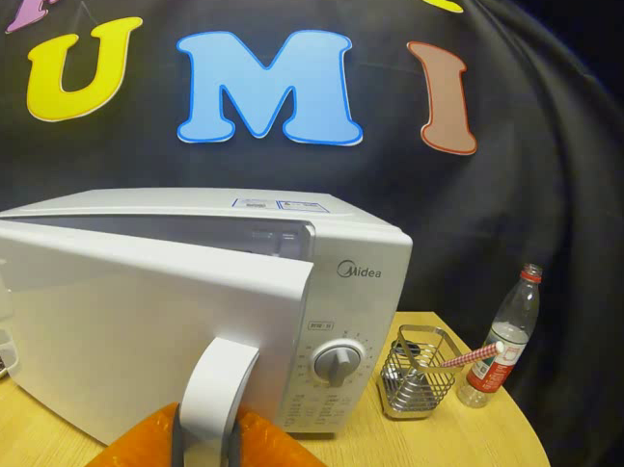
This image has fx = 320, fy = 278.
For the log: distance between the spot at pixel (406, 458) and the white microwave at (353, 309)? Reply in plain English.
About 21.2 cm, straight-line.
What's the camera's distance to the white microwave at (353, 309)? Reply in plain English.
21.3 cm.
Can you tell how far the spot at pixel (131, 343) is from the camera? Reply in plain English.
12.5 cm from the camera.
What is the direct line distance between the spot at pixel (18, 312) and the spot at pixel (25, 188)? Reply in plain English.
The distance is about 56.8 cm.
